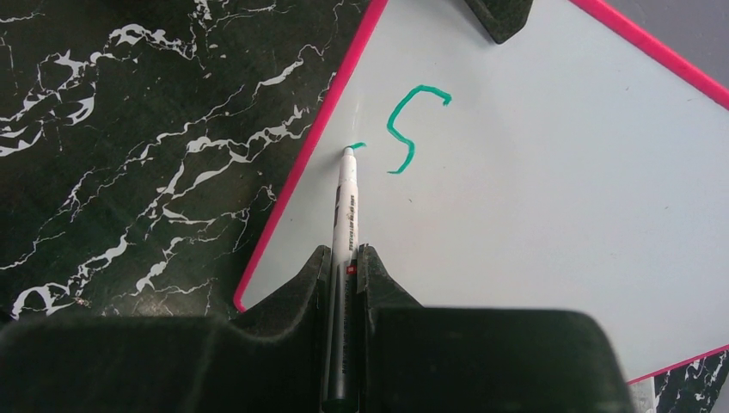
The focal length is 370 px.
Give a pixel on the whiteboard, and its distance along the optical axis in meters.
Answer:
[533,198], 0.215 meters

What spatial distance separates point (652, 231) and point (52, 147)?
434 mm

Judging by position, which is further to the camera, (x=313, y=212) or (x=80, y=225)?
(x=80, y=225)

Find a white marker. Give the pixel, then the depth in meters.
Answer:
(348, 207), 0.156 meters

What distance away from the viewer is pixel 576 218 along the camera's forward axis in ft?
0.743

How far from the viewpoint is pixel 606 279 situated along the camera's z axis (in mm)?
272

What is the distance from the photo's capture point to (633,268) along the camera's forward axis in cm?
26.1

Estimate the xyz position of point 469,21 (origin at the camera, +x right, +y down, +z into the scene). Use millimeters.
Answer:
(42, -75, 147)

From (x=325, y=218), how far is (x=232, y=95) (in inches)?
7.25

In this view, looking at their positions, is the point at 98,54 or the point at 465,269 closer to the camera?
the point at 465,269

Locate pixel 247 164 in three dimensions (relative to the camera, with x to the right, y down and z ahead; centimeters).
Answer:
(-10.8, -4.2, 34.1)

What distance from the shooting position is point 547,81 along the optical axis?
0.165m

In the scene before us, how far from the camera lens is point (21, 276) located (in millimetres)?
276

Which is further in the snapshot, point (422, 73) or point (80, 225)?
point (80, 225)

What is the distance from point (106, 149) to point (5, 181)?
0.226ft

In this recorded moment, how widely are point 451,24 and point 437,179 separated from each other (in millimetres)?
82

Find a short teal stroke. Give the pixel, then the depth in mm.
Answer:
[358, 144], 192 mm

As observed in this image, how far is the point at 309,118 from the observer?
36.6cm

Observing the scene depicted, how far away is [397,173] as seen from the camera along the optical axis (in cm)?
20.5

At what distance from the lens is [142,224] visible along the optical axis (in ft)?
1.007
